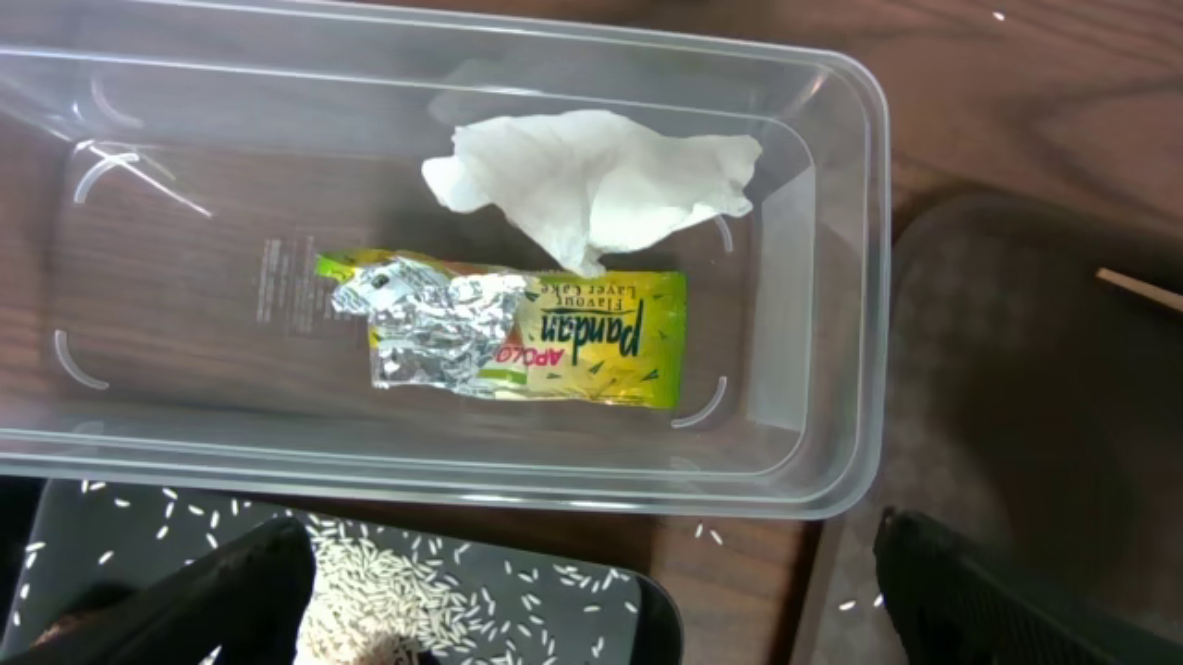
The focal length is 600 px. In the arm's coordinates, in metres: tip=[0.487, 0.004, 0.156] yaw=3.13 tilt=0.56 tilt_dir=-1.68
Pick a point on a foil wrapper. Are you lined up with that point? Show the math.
Foil wrapper: at (440, 314)
Going straight down, the gripper lands at: (576, 485)
Error right in the image ≈ -0.049 m
Error up in the image ≈ 0.052 m
Image right, in the arm's axes = (cos(yaw), sin(yaw)) = (cos(3.13), sin(3.13)) = (-1.000, 0.012)
Image up, in the arm's axes = (-sin(yaw), cos(yaw)) = (-0.012, -1.000)
Move = error right · image right + error up · image up = -0.049 · (-1.000, 0.012) + 0.052 · (-0.012, -1.000) = (0.048, -0.053) m
Goal = tip + move = (0.487, 0.004) + (0.048, -0.053) = (0.535, -0.049) m
Length of the move = √(0.048² + (-0.053)²) = 0.072 m
Lined up (within 0.02 m)? 0.072 ≥ 0.02, so no
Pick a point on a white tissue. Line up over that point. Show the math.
White tissue: at (601, 185)
Going straight down, the gripper lands at: (576, 485)
Error right in the image ≈ 0.008 m
Error up in the image ≈ 0.096 m
Image right, in the arm's axes = (cos(yaw), sin(yaw)) = (cos(3.13), sin(3.13)) = (-1.000, 0.012)
Image up, in the arm's axes = (-sin(yaw), cos(yaw)) = (-0.012, -1.000)
Move = error right · image right + error up · image up = 0.008 · (-1.000, 0.012) + 0.096 · (-0.012, -1.000) = (-0.009, -0.096) m
Goal = tip + move = (0.487, 0.004) + (-0.009, -0.096) = (0.478, -0.092) m
Length of the move = √((-0.009)² + (-0.096)²) = 0.096 m
Already lined up (within 0.02 m)? 0.096 ≥ 0.02, so no
